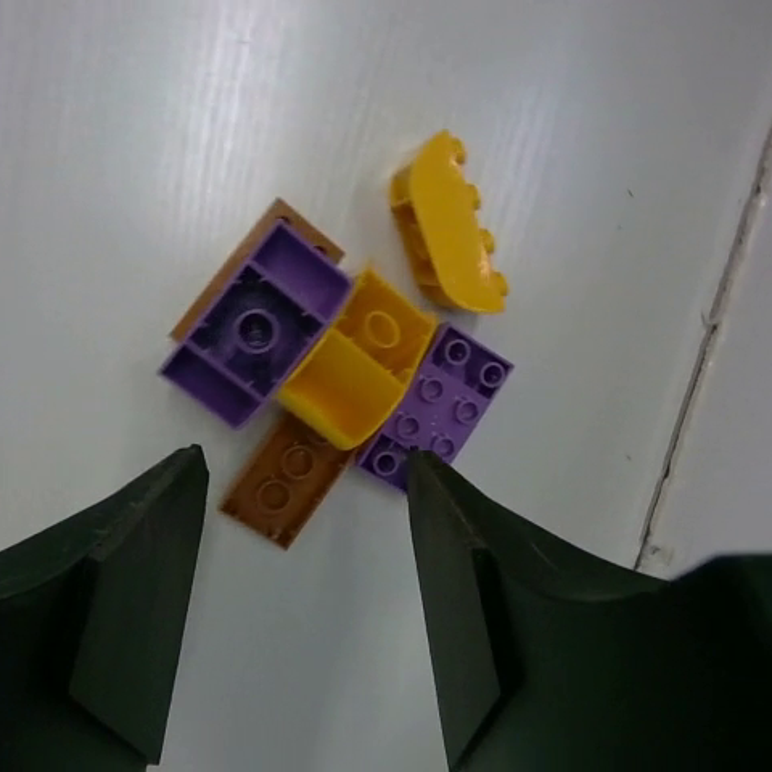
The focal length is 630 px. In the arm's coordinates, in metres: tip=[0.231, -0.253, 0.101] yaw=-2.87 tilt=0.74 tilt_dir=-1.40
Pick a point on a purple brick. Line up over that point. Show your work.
Purple brick: pixel (285, 296)
Spot straight below the gripper: (296, 423)
Error right in the image ≈ -0.002 m
Error up in the image ≈ 0.040 m
Image right, in the arm's axes = (cos(yaw), sin(yaw)) = (cos(-2.87), sin(-2.87)) = (-0.963, -0.268)
Image up, in the arm's axes = (-sin(yaw), cos(yaw)) = (0.268, -0.963)
Move = error right * image right + error up * image up = -0.002 * (-0.963, -0.268) + 0.040 * (0.268, -0.963) = (0.013, -0.038) m
Target = tip + move = (0.231, -0.253) + (0.013, -0.038) = (0.244, -0.291) m
Length of the move = sqrt(0.013^2 + (-0.038)^2) = 0.040 m
Already lined up (within 0.02 m)? 0.040 >= 0.02, so no
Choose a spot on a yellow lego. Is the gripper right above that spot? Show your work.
Yellow lego: pixel (435, 205)
Spot straight below the gripper: (296, 423)
Error right in the image ≈ 0.047 m
Error up in the image ≈ 0.070 m
Image right, in the arm's axes = (cos(yaw), sin(yaw)) = (cos(-2.87), sin(-2.87)) = (-0.963, -0.268)
Image up, in the arm's axes = (-sin(yaw), cos(yaw)) = (0.268, -0.963)
Move = error right * image right + error up * image up = 0.047 * (-0.963, -0.268) + 0.070 * (0.268, -0.963) = (-0.027, -0.080) m
Target = tip + move = (0.231, -0.253) + (-0.027, -0.080) = (0.204, -0.333) m
Length of the move = sqrt((-0.027)^2 + (-0.080)^2) = 0.084 m
Lined up (within 0.02 m)? 0.084 >= 0.02, so no
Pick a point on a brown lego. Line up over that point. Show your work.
Brown lego: pixel (291, 470)
Spot straight below the gripper: (296, 423)
Error right in the image ≈ -0.001 m
Error up in the image ≈ -0.025 m
Image right, in the arm's axes = (cos(yaw), sin(yaw)) = (cos(-2.87), sin(-2.87)) = (-0.963, -0.268)
Image up, in the arm's axes = (-sin(yaw), cos(yaw)) = (0.268, -0.963)
Move = error right * image right + error up * image up = -0.001 * (-0.963, -0.268) + (-0.025) * (0.268, -0.963) = (-0.006, 0.024) m
Target = tip + move = (0.231, -0.253) + (-0.006, 0.024) = (0.225, -0.229) m
Length of the move = sqrt((-0.006)^2 + 0.024^2) = 0.025 m
Already lined up (within 0.02 m)? 0.025 >= 0.02, so no
